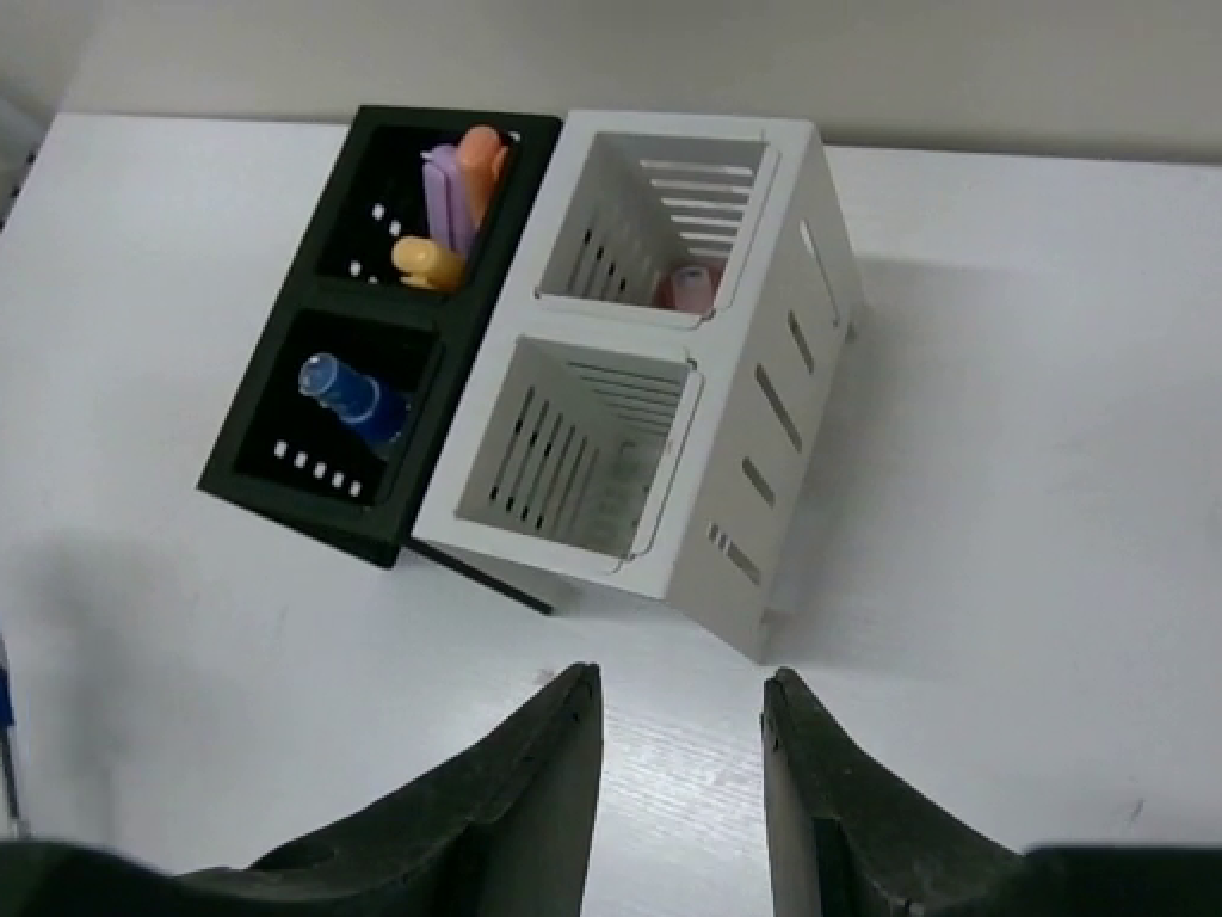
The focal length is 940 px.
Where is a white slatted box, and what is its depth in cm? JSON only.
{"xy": [628, 447], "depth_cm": 44.9}
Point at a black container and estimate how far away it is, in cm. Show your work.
Location: (282, 459)
Edge pixels: (296, 529), (463, 110)
Span in the image = √((463 - 296)² + (529 - 110)²) = 451 px
True span ≈ 19.1 cm
Depth = focal length × true span / span in the image = 940 × 19.1 / 451 = 39.8 cm
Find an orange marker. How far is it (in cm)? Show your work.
Location: (480, 149)
Edge pixels: (467, 201), (486, 127)
Span in the image = √((486 - 467)² + (201 - 127)²) = 76 px
True span ≈ 3.0 cm
Depth = focal length × true span / span in the image = 940 × 3.0 / 76 = 37.1 cm
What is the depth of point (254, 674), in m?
0.511
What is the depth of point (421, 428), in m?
0.361
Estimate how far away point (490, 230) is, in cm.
37.6
